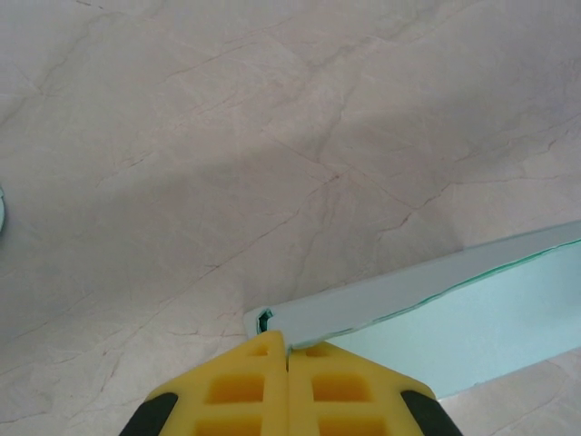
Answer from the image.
Pixel column 372, row 126 or pixel column 173, row 305: which one is nearer the camera?
(A) pixel column 173, row 305 (B) pixel column 372, row 126
(A) pixel column 173, row 305
Need to know the nearer one: pixel column 452, row 347 or pixel column 315, row 361.
(A) pixel column 315, row 361 (B) pixel column 452, row 347
(A) pixel column 315, row 361
Pixel column 414, row 136 or pixel column 22, row 137, farther from camera?
(A) pixel column 22, row 137 (B) pixel column 414, row 136
(B) pixel column 414, row 136
How far is pixel column 372, row 126 away from pixel column 164, row 202?
(A) 0.08 m (B) 0.04 m (C) 0.27 m (D) 0.15 m
(D) 0.15 m
Tell me how far it is between pixel column 315, row 361 and pixel column 452, row 347. Roughly is fine.
0.05 m.
how far away is pixel column 22, row 137 from pixel column 173, row 305
(A) 0.06 m (B) 0.13 m
(B) 0.13 m
At what distance from the camera does pixel column 164, row 202 appear?
(A) 0.21 m (B) 0.09 m (C) 0.14 m
(A) 0.21 m
